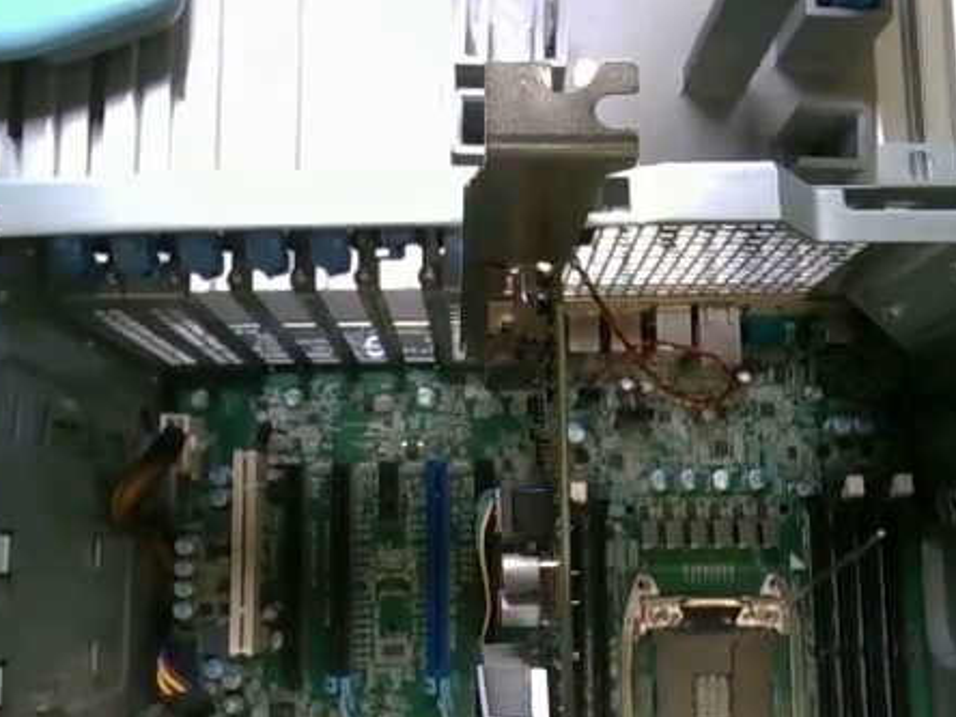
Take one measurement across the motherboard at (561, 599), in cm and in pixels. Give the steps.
Actual span ≈ 32.1 cm
Opposite edges: (171, 599), (918, 599)
Span in pixels = 918 − 171 = 747 px
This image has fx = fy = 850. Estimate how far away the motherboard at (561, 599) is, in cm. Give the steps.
Depth = focal length × actual span / span in pixels = 850 × 32.1 / 747 = 36.5 cm
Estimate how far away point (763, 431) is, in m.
0.371
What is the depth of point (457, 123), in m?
0.368
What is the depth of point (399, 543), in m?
0.371
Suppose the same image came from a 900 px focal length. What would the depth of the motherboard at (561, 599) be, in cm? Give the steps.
Depth = focal length × actual span / span in pixels = 900 × 32.1 / 747 = 38.7 cm
